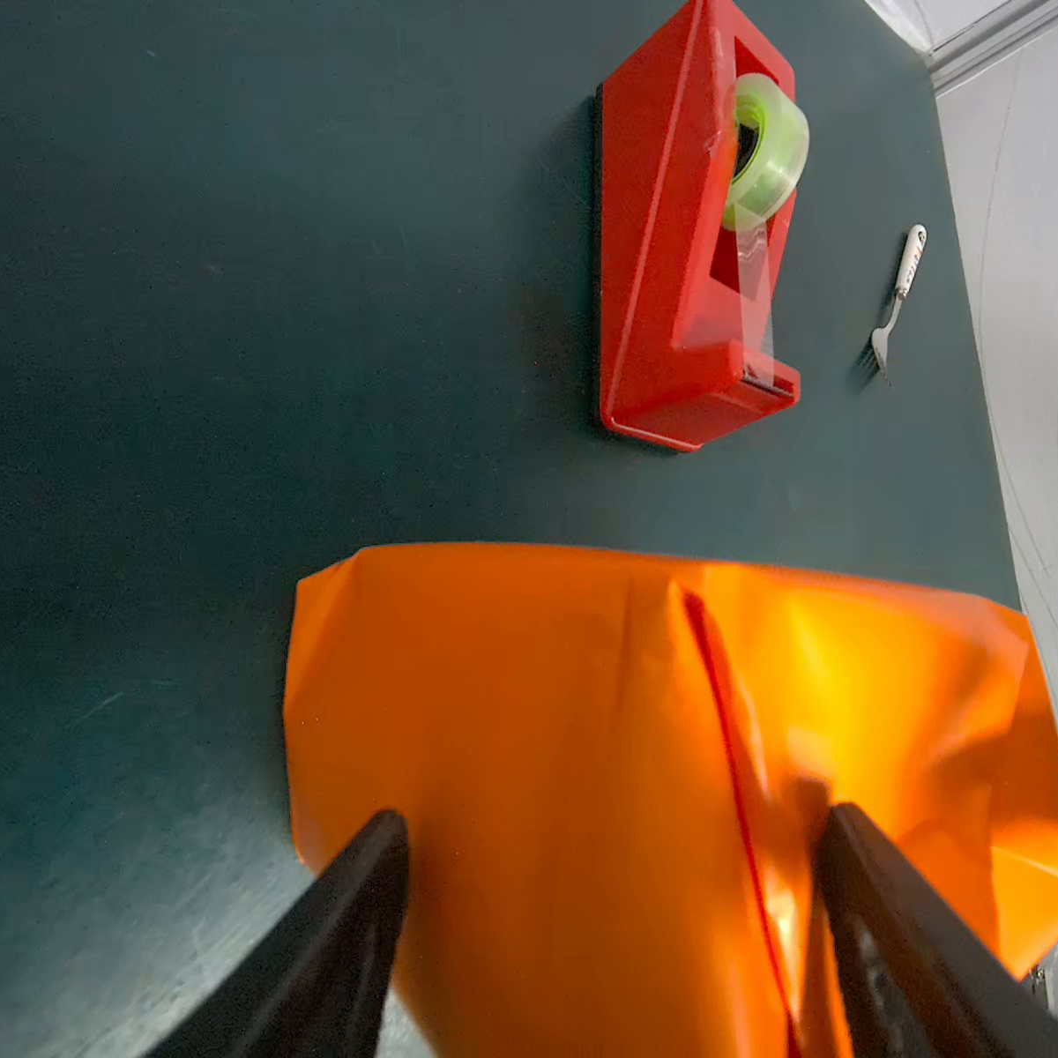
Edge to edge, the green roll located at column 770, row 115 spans 2.5 centimetres.
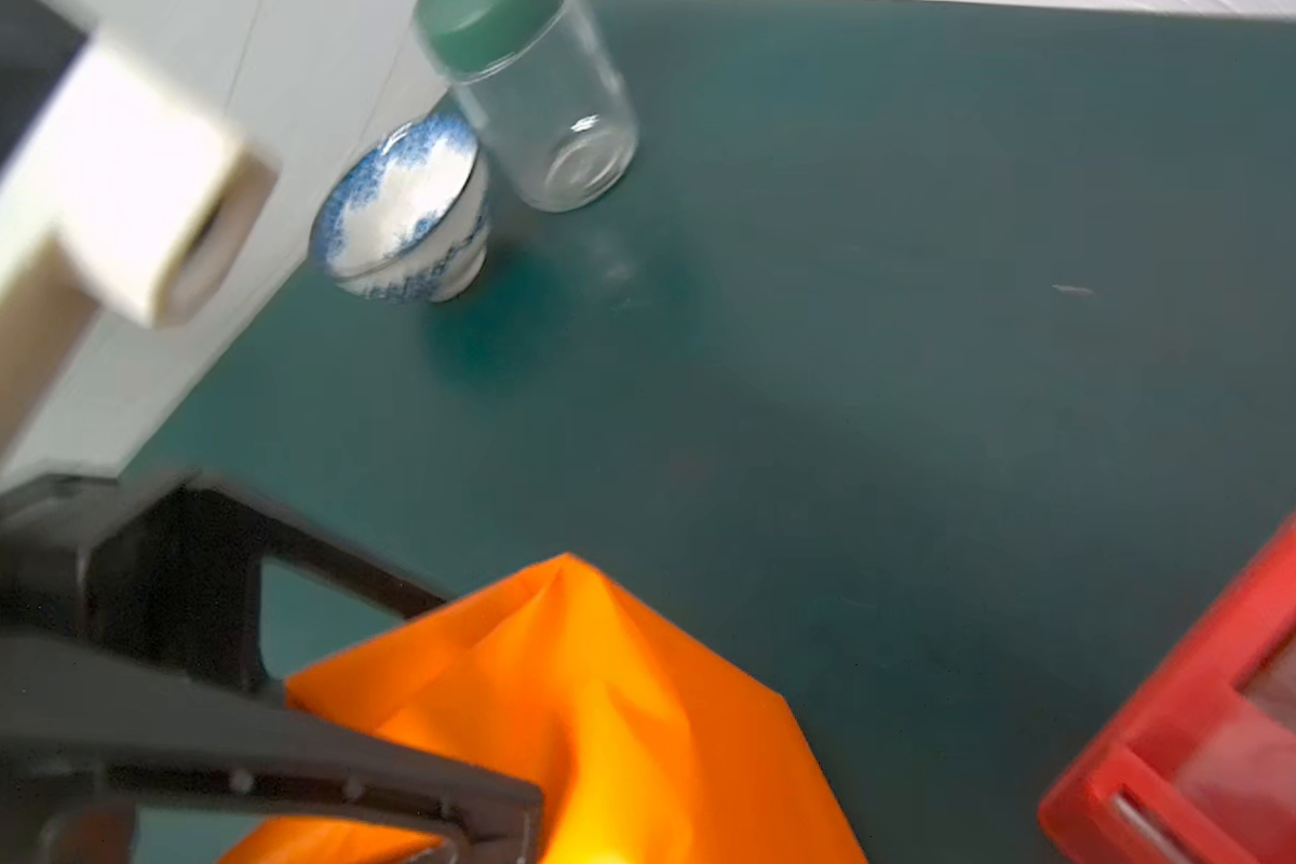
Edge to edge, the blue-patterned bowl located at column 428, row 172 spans 11.0 centimetres.
